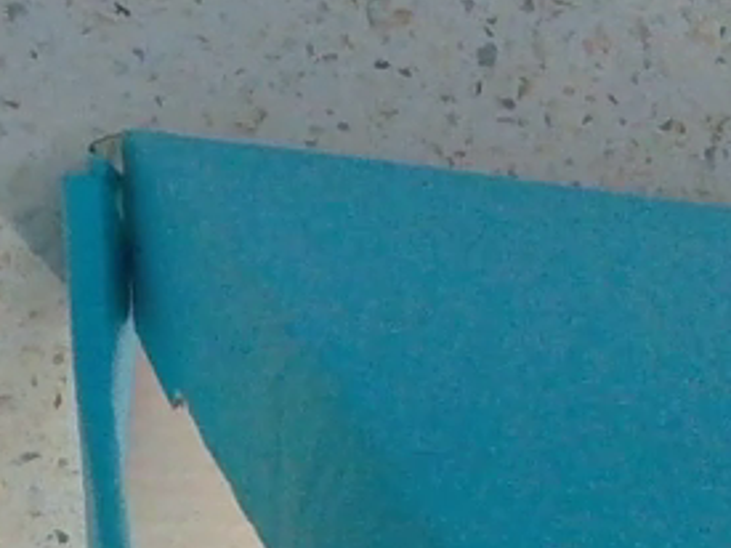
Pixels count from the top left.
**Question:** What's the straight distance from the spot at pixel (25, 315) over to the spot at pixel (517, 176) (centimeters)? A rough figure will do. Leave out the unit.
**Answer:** 9

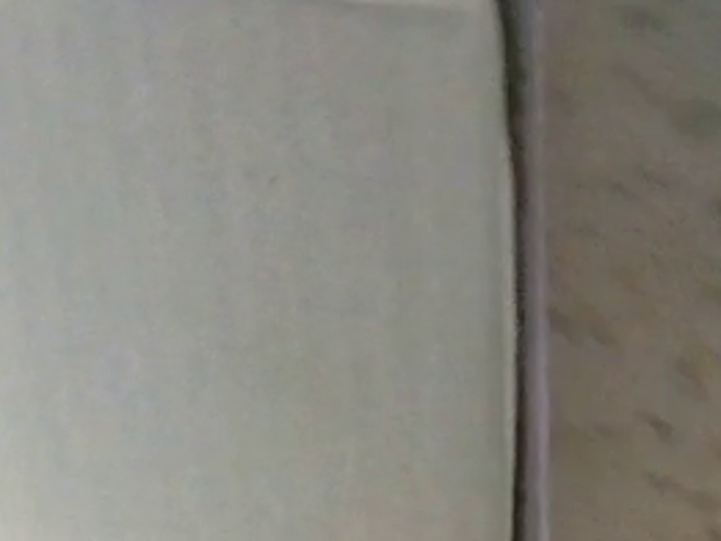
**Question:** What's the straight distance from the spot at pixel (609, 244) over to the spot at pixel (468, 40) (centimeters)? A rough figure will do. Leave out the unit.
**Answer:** 2

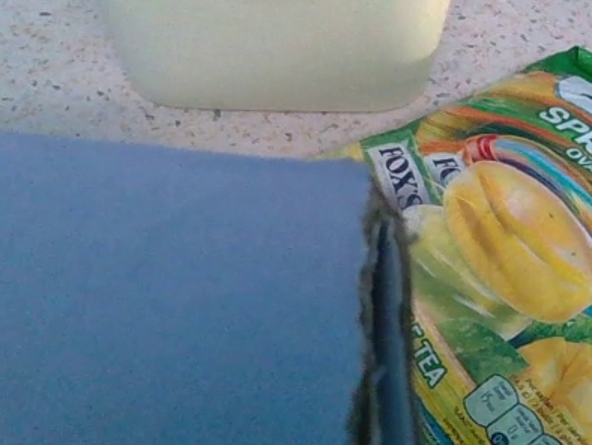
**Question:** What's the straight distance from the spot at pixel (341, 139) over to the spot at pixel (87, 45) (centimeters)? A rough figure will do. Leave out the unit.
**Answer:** 11

